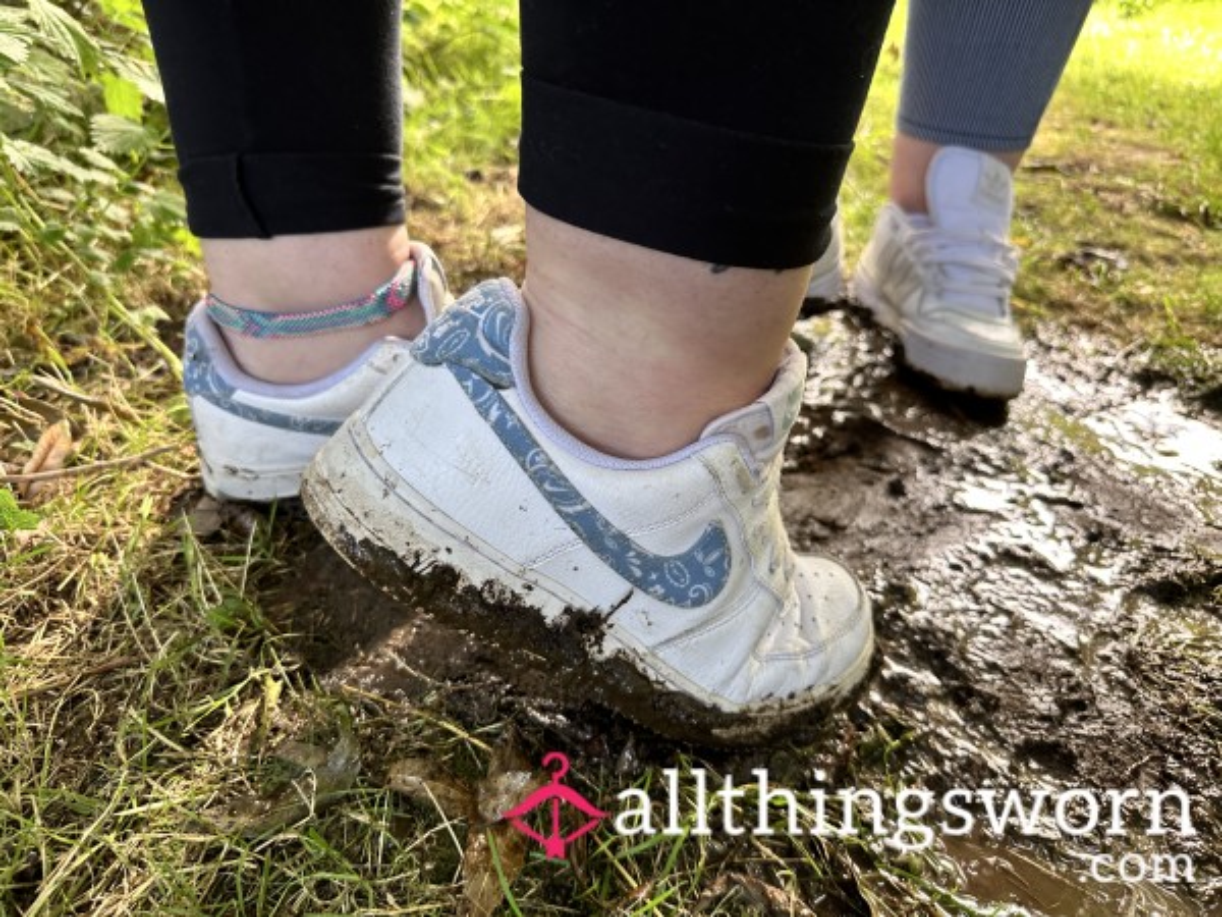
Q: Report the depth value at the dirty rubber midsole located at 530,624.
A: About 19.5 in
